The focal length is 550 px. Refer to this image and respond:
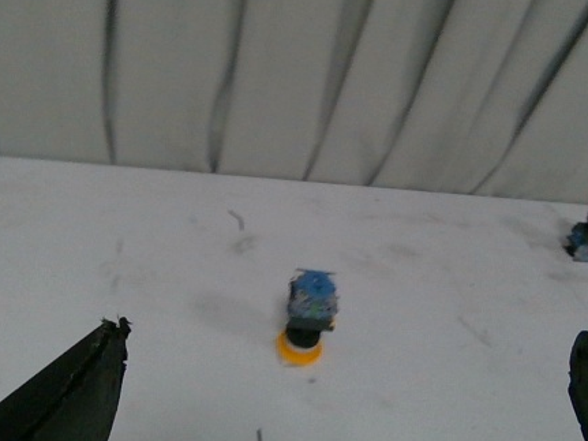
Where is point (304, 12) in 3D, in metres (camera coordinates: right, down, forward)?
(0.010, -0.193, 0.501)

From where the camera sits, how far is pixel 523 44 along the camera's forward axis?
554 millimetres

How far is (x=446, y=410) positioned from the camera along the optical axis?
0.437 m

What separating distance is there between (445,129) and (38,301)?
44.9cm

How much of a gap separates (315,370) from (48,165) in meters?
0.370

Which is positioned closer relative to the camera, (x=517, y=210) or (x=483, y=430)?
(x=483, y=430)

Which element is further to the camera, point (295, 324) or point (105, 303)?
point (105, 303)

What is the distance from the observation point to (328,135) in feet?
2.012

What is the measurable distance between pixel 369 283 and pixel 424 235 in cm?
12.1

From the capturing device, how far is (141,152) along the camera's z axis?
1.984ft

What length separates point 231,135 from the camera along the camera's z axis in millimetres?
598

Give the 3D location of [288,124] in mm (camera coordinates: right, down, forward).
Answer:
(-6, -104, 593)

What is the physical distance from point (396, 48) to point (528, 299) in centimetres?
29.5

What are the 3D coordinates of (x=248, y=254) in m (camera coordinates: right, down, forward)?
(-0.045, 0.034, 0.542)

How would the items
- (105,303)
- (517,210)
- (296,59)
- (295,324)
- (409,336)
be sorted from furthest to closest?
(517,210)
(296,59)
(409,336)
(105,303)
(295,324)

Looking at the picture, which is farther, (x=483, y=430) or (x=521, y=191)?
(x=521, y=191)

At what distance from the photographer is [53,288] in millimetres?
461

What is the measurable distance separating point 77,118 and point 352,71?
28.8 centimetres

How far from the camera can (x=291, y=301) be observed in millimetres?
414

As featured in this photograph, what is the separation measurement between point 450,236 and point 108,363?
1.914ft

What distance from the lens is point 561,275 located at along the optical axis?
617 millimetres

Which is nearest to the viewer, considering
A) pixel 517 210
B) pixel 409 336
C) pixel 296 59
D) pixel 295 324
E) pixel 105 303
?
pixel 295 324

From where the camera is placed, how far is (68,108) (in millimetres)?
550
